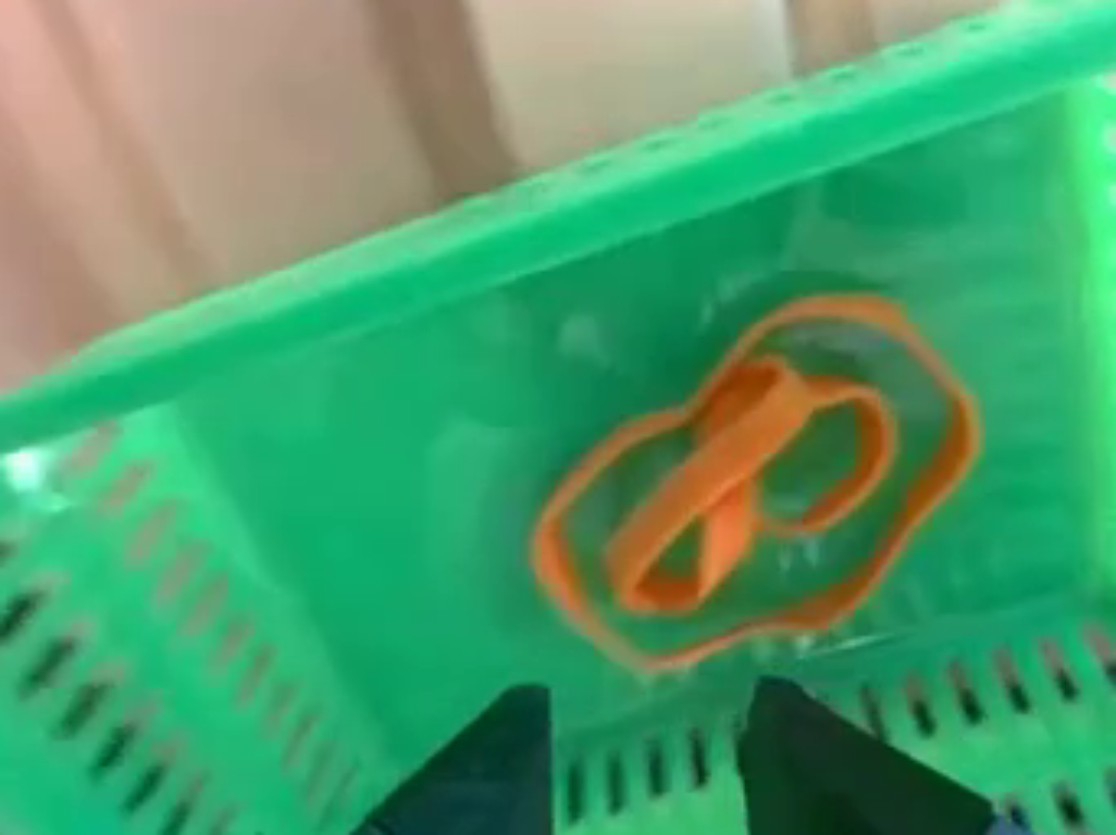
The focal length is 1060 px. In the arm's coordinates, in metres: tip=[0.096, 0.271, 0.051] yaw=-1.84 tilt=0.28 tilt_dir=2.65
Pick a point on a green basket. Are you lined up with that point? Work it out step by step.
Green basket: at (161, 582)
Going straight down, the gripper lands at: (662, 505)
Gap right in the picture ≈ -0.068 m
Gap up in the picture ≈ -0.008 m
Picture right, in the arm's axes = (cos(yaw), sin(yaw)) = (cos(-1.84), sin(-1.84)) = (-0.266, -0.964)
Picture up, in the arm's axes = (-sin(yaw), cos(yaw)) = (0.964, -0.266)
Move = gap right * picture right + gap up * picture up = -0.068 * (-0.266, -0.964) + (-0.008) * (0.964, -0.266) = (0.010, 0.068) m
Target = tip + move = (0.096, 0.271) + (0.010, 0.068) = (0.106, 0.339) m
Length of the move = sqrt(0.010^2 + 0.068^2) = 0.069 m
Lined up (within 0.02 m)? 0.069 >= 0.02, so no
